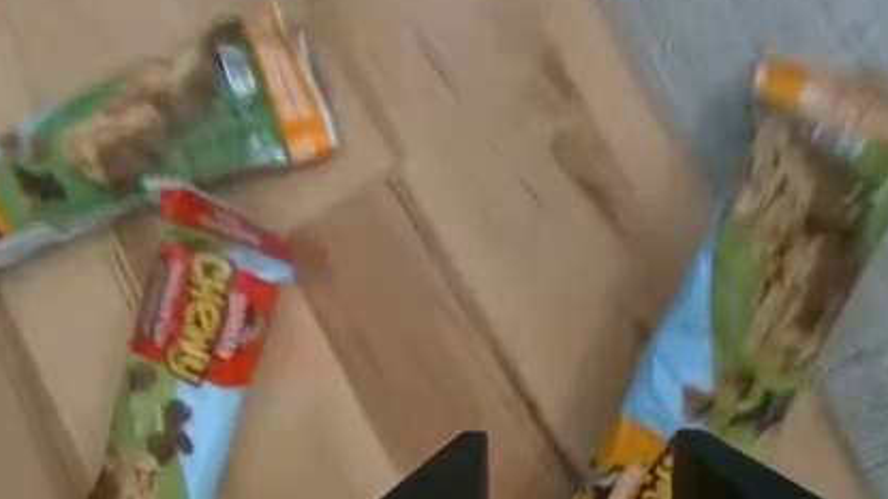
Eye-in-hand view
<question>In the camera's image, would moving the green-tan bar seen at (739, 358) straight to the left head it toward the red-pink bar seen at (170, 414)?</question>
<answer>yes</answer>
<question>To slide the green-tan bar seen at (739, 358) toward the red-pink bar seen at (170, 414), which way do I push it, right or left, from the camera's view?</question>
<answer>left</answer>
